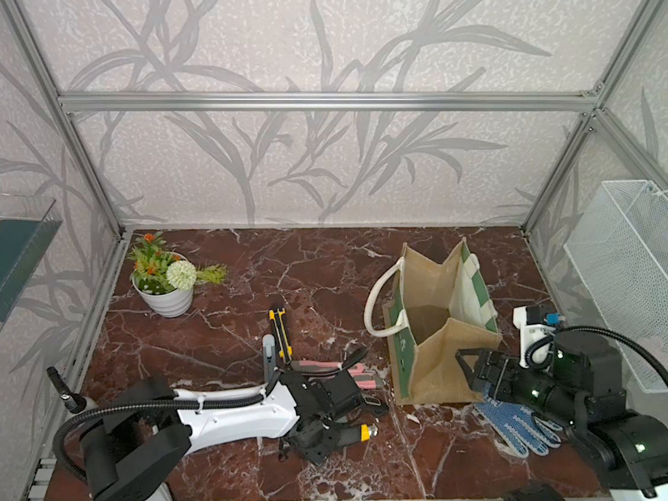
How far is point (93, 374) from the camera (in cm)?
96.4
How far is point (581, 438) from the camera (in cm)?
48.7
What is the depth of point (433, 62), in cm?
91.8
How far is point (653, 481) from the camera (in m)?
0.441
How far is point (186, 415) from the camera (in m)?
0.471
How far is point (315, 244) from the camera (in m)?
1.198
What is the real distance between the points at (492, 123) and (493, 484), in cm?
78.9
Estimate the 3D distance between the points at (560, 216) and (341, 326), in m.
0.662
